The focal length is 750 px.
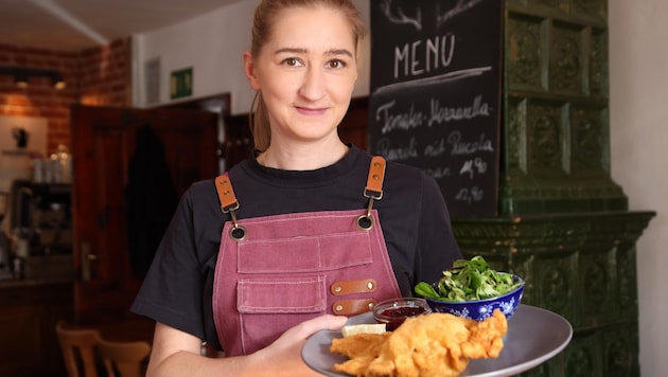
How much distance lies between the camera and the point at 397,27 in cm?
352

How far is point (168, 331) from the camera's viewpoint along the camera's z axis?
4.74 feet

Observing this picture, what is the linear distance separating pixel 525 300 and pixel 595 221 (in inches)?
17.9

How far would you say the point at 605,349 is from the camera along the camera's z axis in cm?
321

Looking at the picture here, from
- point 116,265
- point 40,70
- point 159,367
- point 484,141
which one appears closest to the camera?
point 159,367

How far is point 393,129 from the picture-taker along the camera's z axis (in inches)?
137

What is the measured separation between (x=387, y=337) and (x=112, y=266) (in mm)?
4807

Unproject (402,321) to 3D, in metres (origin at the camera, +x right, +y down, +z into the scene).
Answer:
(0.11, 0.22, 1.25)

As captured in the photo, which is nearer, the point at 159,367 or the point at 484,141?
the point at 159,367

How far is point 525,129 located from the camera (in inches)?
118

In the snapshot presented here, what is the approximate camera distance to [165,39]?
20.7 ft

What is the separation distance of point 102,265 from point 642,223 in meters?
3.87

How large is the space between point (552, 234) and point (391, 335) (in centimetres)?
197

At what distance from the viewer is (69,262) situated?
620 cm

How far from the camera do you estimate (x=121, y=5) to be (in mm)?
5602

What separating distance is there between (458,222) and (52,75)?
5.52m

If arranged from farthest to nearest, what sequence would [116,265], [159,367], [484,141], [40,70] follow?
1. [40,70]
2. [116,265]
3. [484,141]
4. [159,367]

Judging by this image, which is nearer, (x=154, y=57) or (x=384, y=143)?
(x=384, y=143)

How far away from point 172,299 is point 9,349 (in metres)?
5.12

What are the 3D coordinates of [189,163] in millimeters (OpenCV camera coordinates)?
(-1147, -198, 5973)

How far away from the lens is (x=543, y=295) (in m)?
2.97

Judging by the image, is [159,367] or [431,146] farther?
[431,146]

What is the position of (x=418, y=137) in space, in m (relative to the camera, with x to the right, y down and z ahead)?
(0.38, -0.23, 3.36)
